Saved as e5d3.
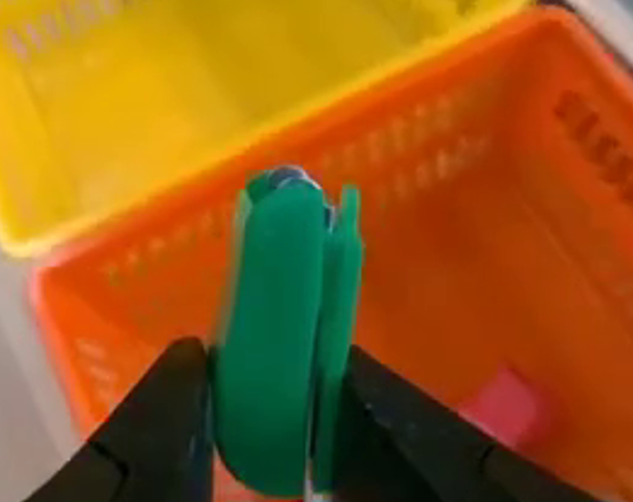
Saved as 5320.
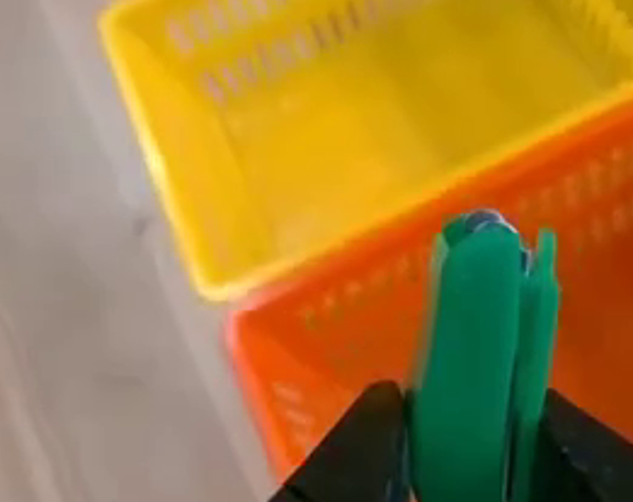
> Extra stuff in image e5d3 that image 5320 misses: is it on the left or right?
right
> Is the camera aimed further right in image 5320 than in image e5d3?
no
